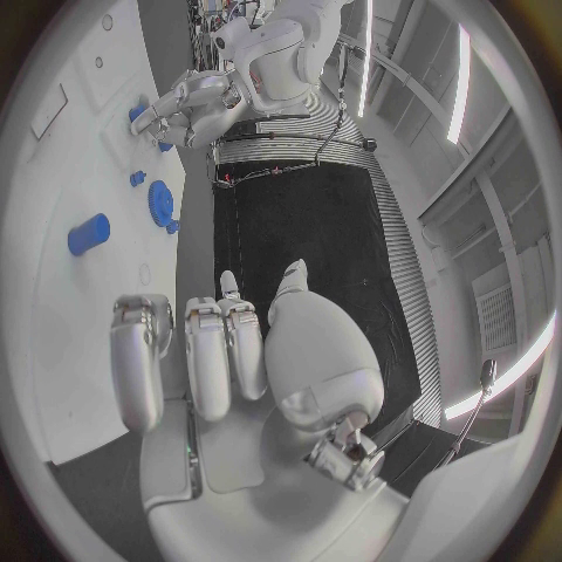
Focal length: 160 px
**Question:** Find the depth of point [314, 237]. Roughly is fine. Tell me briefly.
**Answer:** The camera is separated from point [314, 237] by 1.02 metres.

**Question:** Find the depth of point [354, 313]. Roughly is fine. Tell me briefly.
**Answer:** The camera is separated from point [354, 313] by 0.97 metres.

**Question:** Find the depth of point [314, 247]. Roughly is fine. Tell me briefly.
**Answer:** The camera is separated from point [314, 247] by 1.01 metres.

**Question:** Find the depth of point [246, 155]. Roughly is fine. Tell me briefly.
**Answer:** The camera is separated from point [246, 155] by 1.01 metres.

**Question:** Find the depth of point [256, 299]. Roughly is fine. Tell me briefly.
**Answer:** The camera is separated from point [256, 299] by 0.90 metres.

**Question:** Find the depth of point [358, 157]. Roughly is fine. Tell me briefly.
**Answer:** The camera is separated from point [358, 157] by 1.34 metres.

